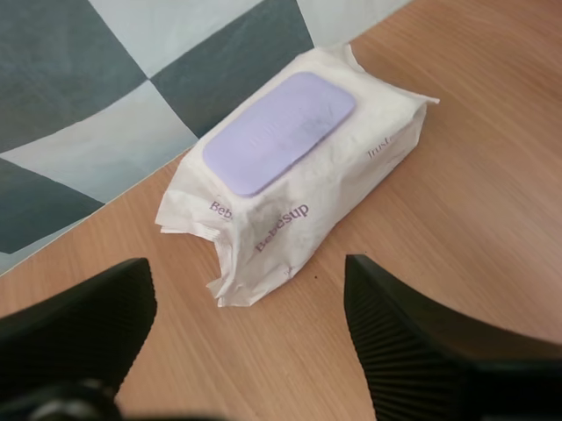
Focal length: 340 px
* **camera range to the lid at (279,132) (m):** 0.240
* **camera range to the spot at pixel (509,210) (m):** 0.259
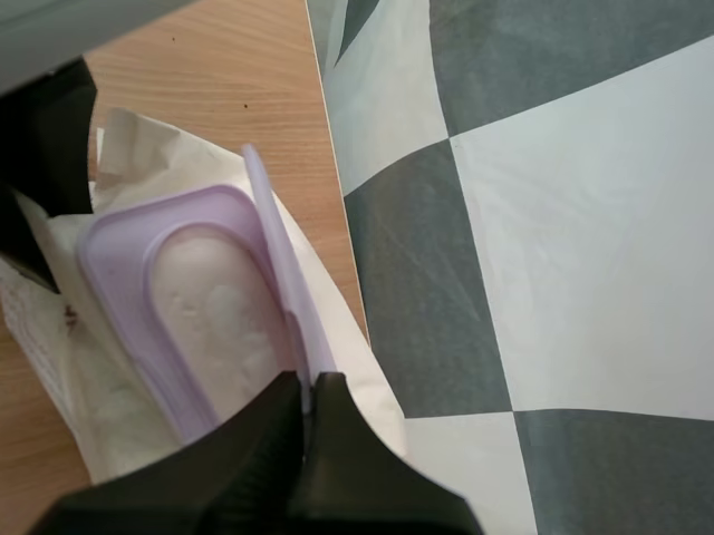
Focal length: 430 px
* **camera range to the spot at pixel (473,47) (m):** 0.234
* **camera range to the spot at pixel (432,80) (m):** 0.251
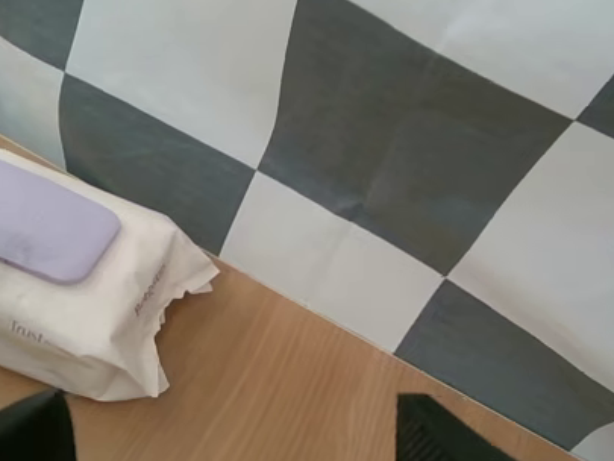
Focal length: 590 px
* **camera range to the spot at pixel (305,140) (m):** 0.395
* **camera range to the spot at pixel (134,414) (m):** 0.364
